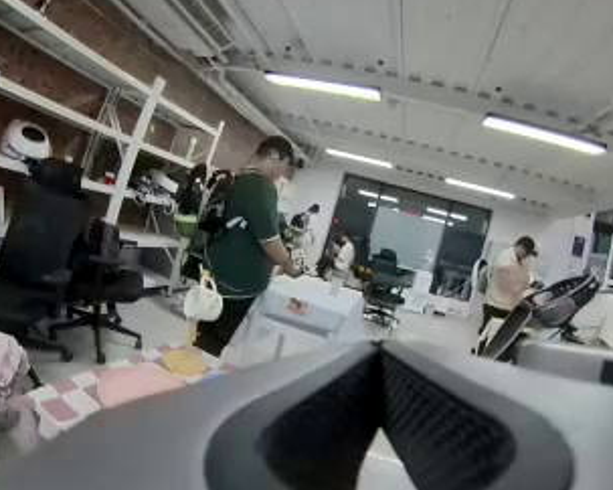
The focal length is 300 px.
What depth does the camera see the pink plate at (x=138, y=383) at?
Around 2.8 ft.
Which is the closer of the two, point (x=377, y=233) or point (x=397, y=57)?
Point (x=397, y=57), by the look of it.
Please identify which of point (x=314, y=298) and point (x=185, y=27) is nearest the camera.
It's point (x=314, y=298).
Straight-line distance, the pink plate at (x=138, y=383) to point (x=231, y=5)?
Around 8.9 ft.
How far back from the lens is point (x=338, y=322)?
Depth: 5.7 ft.
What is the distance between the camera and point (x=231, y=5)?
Its depth is about 7.0 ft.
